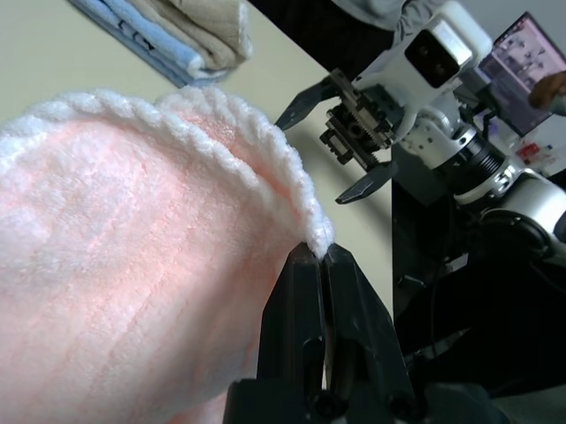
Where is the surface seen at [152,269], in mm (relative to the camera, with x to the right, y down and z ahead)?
(-48, 20, 126)

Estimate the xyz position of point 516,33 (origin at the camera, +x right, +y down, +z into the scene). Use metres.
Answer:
(1.147, -0.902, 1.689)

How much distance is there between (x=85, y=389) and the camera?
113 millimetres

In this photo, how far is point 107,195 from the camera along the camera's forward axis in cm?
11.8

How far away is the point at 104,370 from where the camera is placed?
11.6 cm

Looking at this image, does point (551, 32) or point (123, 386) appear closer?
point (123, 386)

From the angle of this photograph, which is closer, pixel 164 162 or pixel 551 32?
pixel 164 162

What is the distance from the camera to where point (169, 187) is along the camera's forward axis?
0.13 m

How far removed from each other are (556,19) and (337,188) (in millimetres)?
1979

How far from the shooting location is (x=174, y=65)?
341 mm

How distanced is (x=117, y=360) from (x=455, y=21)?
27.2 centimetres

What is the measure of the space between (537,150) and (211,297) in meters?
2.47

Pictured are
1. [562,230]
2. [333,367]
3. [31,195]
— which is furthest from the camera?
[562,230]

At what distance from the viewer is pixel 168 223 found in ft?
0.43

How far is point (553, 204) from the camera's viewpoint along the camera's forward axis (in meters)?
0.32

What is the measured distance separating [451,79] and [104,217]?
24.8 cm

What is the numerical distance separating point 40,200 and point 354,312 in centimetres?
10.3

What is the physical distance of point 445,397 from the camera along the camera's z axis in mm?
59

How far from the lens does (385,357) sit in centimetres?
7.1

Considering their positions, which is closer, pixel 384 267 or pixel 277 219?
pixel 277 219

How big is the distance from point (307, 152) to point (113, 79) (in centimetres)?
22.6

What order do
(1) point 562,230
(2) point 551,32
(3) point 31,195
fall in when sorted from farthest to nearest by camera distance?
(2) point 551,32 > (1) point 562,230 > (3) point 31,195

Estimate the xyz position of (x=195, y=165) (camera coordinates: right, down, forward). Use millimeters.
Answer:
(-32, -18, 126)
